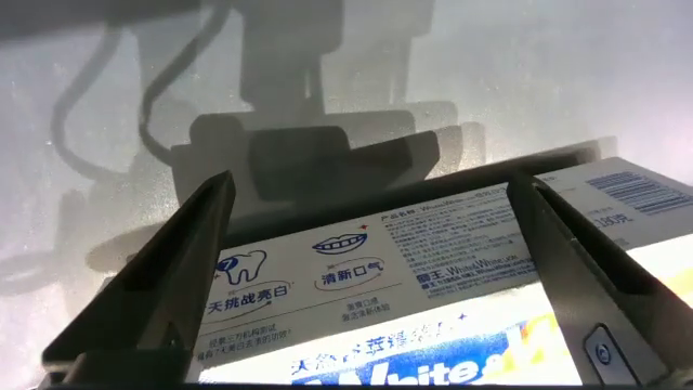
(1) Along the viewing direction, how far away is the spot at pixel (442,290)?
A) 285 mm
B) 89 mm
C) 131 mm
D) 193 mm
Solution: C
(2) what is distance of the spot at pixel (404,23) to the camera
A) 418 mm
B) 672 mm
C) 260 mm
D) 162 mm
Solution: D
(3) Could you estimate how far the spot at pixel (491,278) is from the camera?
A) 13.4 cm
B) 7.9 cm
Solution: A
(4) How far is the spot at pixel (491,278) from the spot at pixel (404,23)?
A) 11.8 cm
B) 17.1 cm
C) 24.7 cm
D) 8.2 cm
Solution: A
